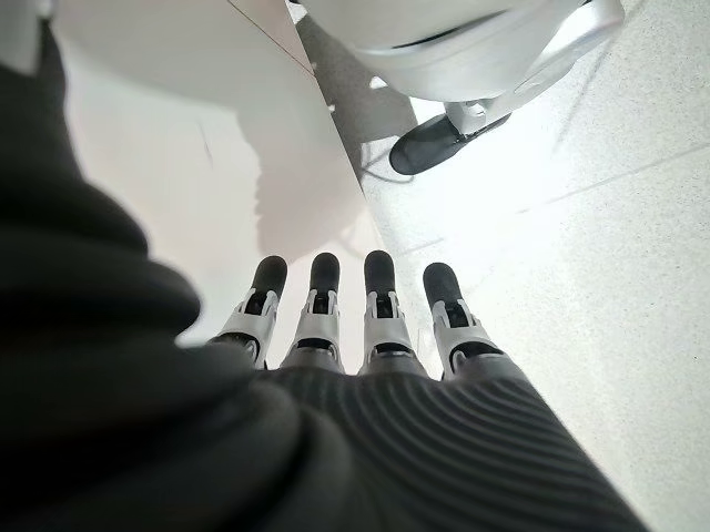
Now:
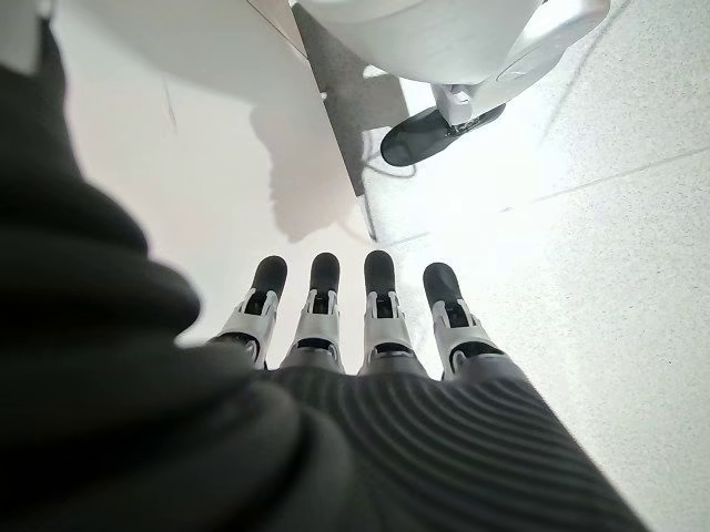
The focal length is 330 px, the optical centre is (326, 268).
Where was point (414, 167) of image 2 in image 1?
[423, 175]
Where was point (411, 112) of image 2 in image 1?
[419, 121]
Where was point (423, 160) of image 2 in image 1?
[432, 167]
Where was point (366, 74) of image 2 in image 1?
[372, 86]
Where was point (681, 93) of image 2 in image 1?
[688, 88]
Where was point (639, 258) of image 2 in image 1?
[658, 254]
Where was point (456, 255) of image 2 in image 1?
[468, 258]
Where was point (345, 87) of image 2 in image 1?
[350, 99]
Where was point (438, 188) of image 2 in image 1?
[449, 195]
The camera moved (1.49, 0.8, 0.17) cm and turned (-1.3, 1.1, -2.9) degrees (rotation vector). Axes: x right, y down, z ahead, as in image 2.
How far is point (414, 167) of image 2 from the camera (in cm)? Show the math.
Match in image 1: (423, 175)
Lens distortion: small
Corrected for the turn = (423, 175) rotated by (1.3, -1.1, 2.9) degrees = (422, 172)
Parallax in x = 422 − 414 = 8 px, too small to triangulate
Depth ≈ 57.8 cm
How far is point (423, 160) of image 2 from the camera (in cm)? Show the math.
Match in image 1: (432, 167)
Lens distortion: small
Corrected for the turn = (432, 167) rotated by (1.3, -1.1, 2.9) degrees = (431, 165)
Parallax in x = 431 − 423 = 8 px, too small to triangulate
Depth ≈ 56.3 cm
